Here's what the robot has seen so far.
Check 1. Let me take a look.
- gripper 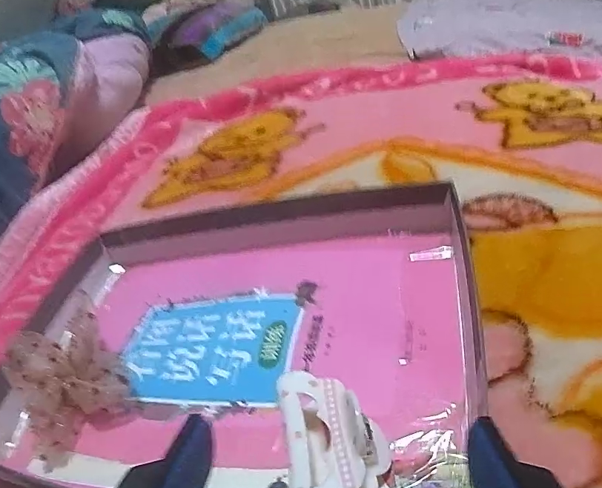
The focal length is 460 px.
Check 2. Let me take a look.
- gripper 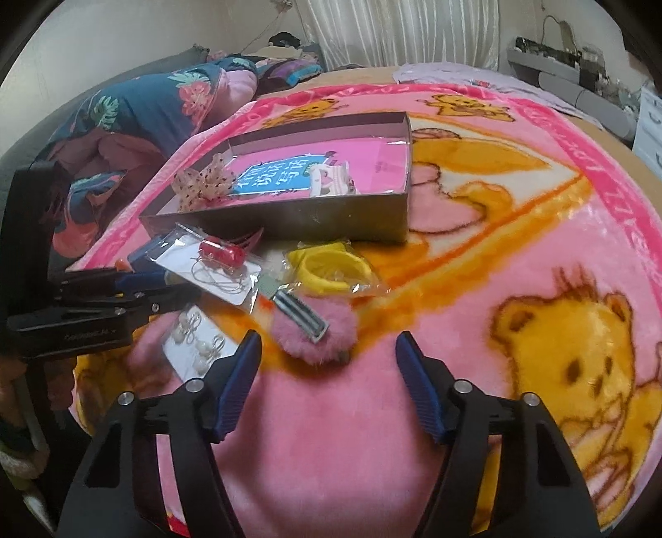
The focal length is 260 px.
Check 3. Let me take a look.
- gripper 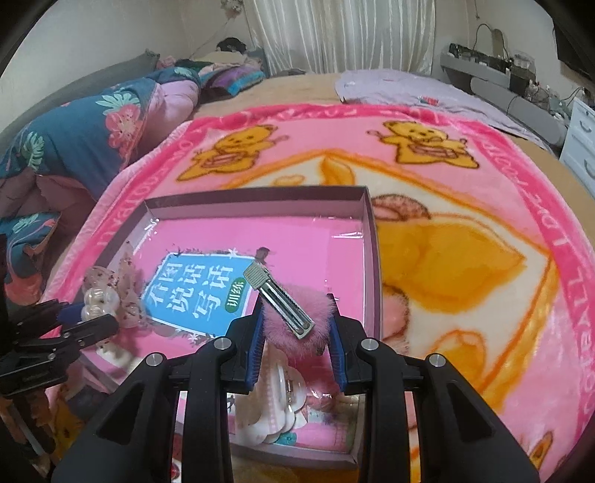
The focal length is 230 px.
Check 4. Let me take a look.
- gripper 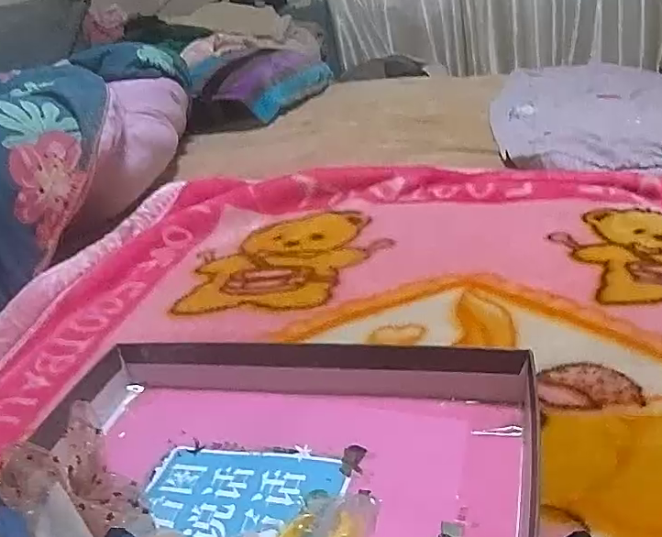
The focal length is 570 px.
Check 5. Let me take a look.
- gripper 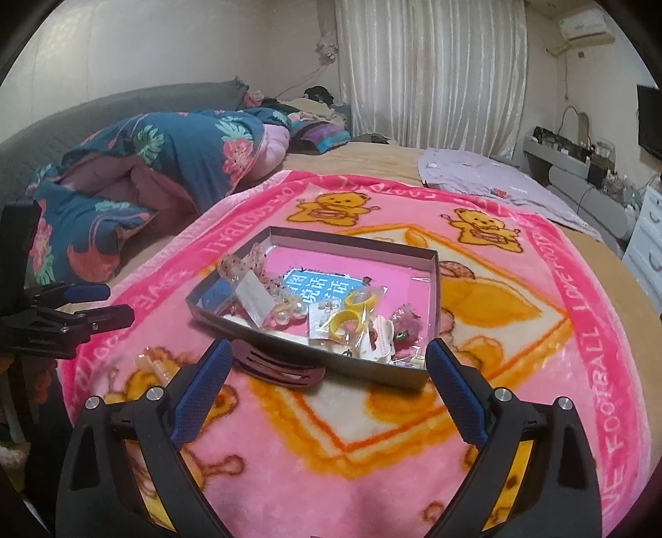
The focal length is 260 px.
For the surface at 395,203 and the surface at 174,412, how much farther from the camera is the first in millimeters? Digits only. 575
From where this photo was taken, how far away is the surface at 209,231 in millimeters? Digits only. 540
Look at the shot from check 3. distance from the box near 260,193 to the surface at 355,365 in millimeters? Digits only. 207
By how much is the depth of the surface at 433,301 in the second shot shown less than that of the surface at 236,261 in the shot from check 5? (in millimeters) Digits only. 219
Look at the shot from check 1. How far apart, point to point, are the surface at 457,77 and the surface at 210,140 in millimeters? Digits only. 343
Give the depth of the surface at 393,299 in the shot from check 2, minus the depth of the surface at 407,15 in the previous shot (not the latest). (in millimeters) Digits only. -2383
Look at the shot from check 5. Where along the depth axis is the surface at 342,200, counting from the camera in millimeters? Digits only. 651
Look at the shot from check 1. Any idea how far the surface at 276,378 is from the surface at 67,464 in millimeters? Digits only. 142
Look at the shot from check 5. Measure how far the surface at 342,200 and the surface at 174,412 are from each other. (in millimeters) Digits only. 640
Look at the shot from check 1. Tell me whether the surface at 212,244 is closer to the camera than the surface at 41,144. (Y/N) Y
